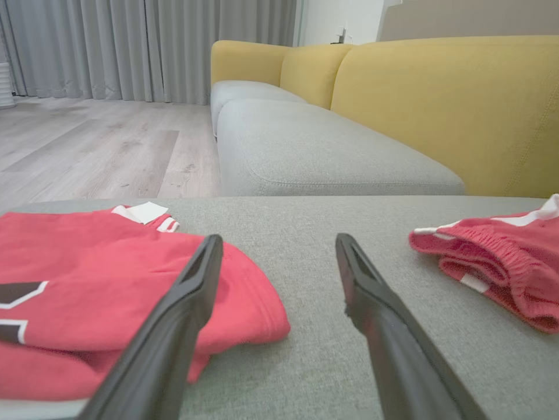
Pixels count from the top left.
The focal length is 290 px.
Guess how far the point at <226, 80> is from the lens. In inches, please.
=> 95.4 inches.
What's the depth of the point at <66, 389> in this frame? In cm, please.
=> 12.3 centimetres.
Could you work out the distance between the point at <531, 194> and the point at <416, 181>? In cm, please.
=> 29.1 centimetres.
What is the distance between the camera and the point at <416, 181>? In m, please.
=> 0.642 metres.
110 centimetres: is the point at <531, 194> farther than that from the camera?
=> Nope.
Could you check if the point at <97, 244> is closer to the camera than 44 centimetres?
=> Yep.
